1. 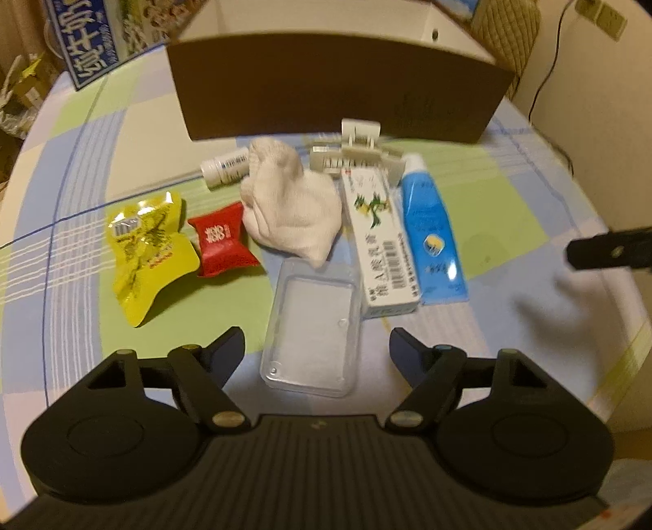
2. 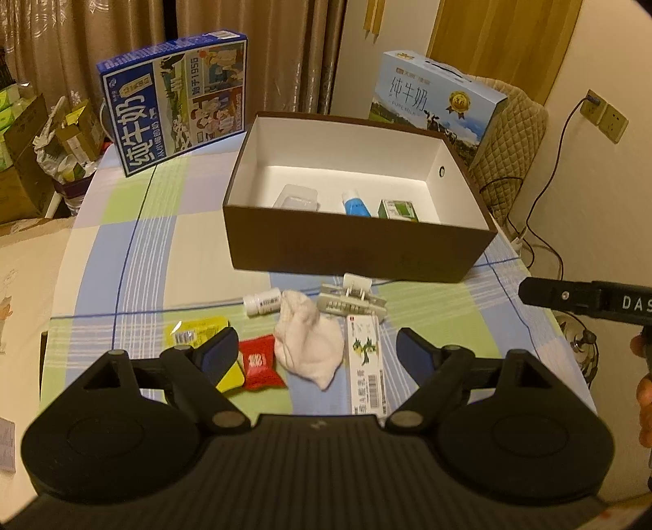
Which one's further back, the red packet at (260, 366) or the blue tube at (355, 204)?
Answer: the blue tube
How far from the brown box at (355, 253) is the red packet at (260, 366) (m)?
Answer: approx. 0.177 m
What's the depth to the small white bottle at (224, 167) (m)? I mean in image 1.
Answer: approx. 0.253 m
